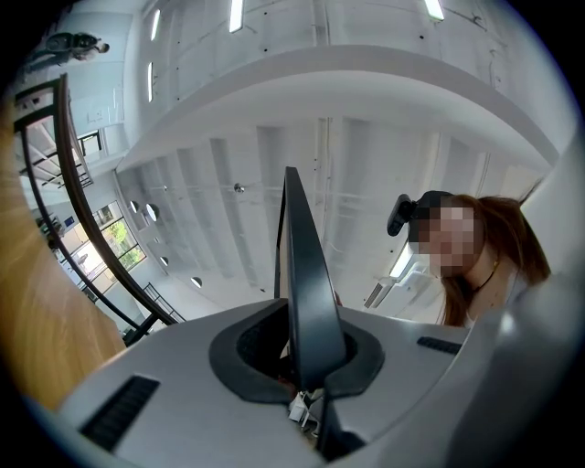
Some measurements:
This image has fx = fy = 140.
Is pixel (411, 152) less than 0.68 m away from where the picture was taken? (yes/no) No.
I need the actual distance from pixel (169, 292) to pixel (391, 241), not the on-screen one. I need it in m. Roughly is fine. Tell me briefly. Around 8.4 m, point to point.
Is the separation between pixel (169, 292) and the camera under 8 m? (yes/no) Yes.
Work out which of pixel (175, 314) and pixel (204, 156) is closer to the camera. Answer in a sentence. Pixel (204, 156) is the nearer one.
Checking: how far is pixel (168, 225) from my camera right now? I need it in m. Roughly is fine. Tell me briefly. Roughly 4.9 m from the viewpoint.
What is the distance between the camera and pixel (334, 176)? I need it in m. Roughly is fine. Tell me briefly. Looks like 2.2 m.
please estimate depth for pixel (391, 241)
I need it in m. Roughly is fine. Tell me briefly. 2.4 m.
